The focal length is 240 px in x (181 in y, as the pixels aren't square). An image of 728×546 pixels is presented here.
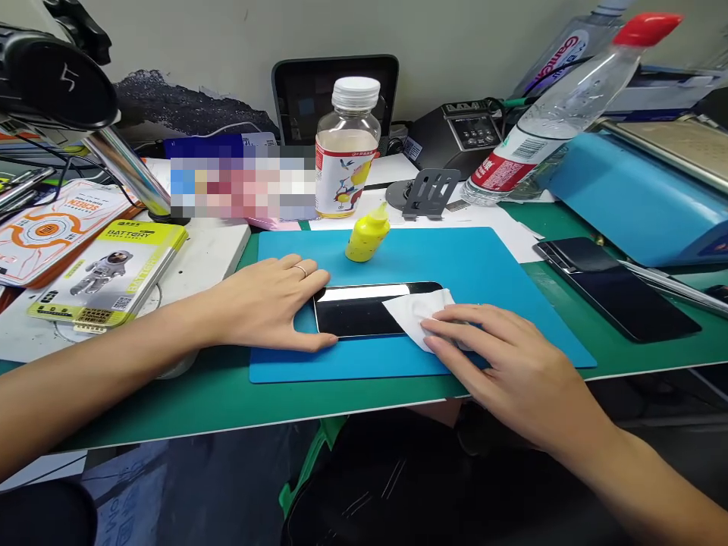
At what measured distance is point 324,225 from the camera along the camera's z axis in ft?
1.10

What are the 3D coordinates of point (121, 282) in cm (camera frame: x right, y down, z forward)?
(-23.9, 1.4, 18.8)

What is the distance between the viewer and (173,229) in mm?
235

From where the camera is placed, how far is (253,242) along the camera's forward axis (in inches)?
11.40

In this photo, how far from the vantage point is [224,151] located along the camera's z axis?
1.145 ft

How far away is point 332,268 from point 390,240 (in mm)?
101

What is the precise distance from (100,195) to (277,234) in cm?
23.6

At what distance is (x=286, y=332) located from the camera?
19.8 cm

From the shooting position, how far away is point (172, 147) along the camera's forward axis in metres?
0.32

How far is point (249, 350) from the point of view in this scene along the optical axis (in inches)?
8.42

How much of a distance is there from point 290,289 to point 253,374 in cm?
10.8

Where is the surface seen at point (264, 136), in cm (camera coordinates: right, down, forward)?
(-16.7, -30.8, 37.1)

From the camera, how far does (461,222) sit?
388mm

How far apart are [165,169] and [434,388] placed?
0.49 m

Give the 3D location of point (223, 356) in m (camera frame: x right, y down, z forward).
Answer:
(-0.132, 0.106, 0.206)

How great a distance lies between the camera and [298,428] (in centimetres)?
81.9

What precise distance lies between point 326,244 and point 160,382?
0.26 m

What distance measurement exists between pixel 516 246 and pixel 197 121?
0.56m
